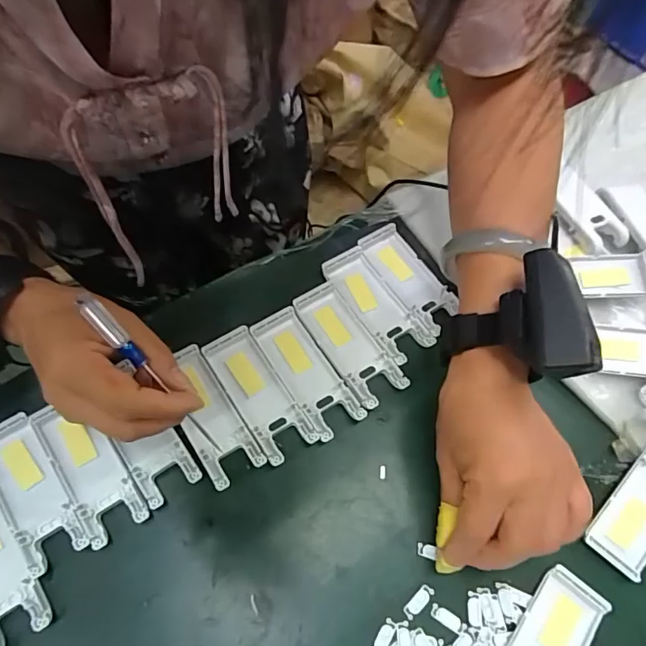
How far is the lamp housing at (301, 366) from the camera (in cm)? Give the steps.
Edge pixels: (254, 324), (332, 437)
Physical span ≈ 10.4 cm
Apparent span = √((332 − 254)² + (437 − 324)²) = 137 px
Focal length ≈ 470 px
Depth = focal length × physical span / apparent span = 470 × 10.4 / 137 = 35.7 cm
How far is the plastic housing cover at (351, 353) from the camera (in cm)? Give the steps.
Edge pixels: (297, 297), (377, 405)
Physical span ≈ 10.4 cm
Apparent span = √((377 − 297)² + (405 − 297)²) = 134 px
Depth = focal length × physical span / apparent span = 470 × 10.4 / 134 = 36.5 cm
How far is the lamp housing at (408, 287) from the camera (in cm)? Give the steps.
Edge pixels: (359, 240), (439, 335)
Physical span ≈ 10.3 cm
Apparent span = √((439 − 359)² + (335 − 240)²) = 124 px
Depth = focal length × physical span / apparent span = 470 × 10.3 / 124 = 39.0 cm
